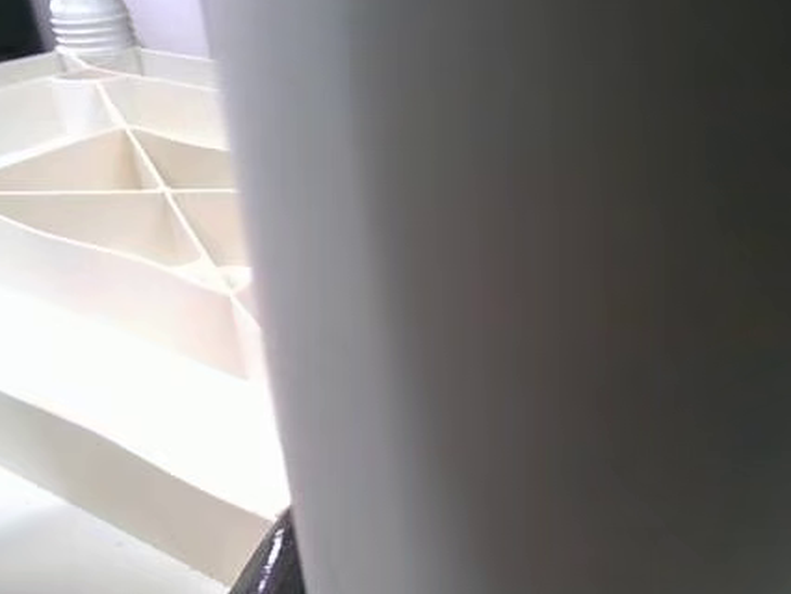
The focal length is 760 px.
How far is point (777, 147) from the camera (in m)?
0.04
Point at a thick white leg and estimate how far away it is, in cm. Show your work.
Position in the image: (90, 17)
Opposite edges: (50, 17), (126, 11)
Apparent size = √((126 − 50)² + (17 − 11)²) = 76 px
Physical size ≈ 4.6 cm
Distance = focal length × physical size / apparent size = 760 × 4.6 / 76 = 46.0 cm
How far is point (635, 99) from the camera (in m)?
0.04
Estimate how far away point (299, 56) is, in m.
0.05
